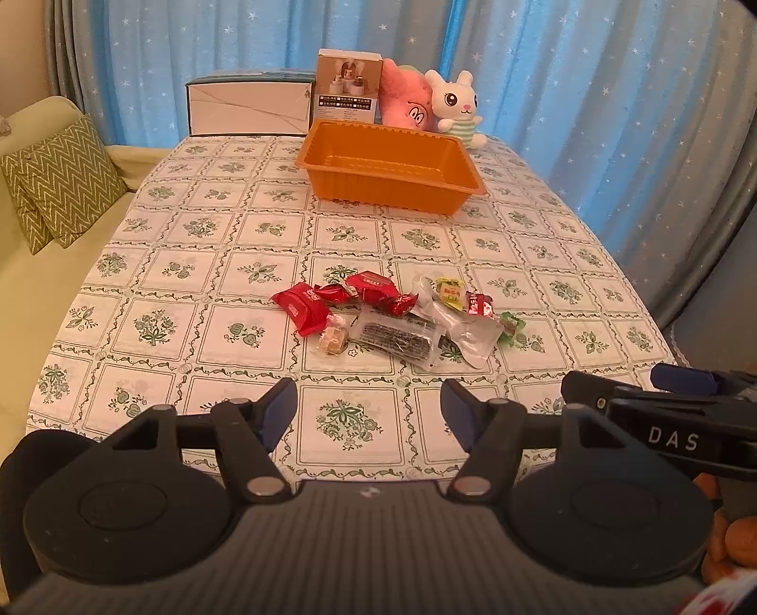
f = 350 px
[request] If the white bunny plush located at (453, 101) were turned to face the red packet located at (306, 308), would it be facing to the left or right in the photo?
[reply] left
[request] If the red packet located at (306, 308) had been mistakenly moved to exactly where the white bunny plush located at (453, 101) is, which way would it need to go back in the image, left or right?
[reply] left
